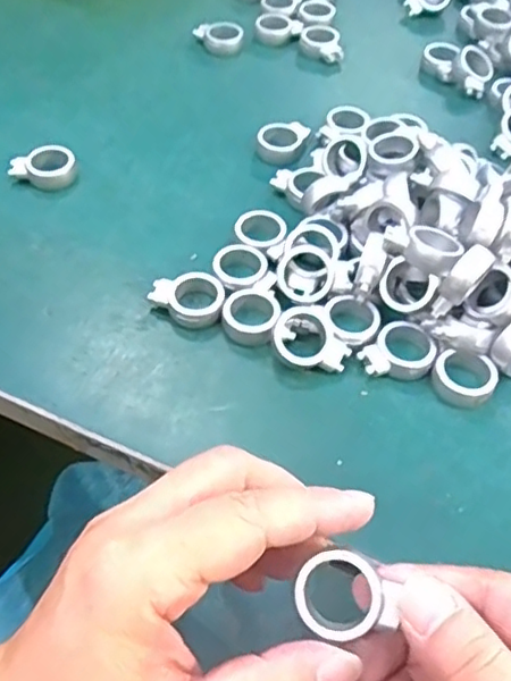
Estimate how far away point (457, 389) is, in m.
0.285
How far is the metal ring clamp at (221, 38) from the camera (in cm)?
46.1
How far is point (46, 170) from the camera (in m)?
0.360
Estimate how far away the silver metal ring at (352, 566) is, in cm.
20.4
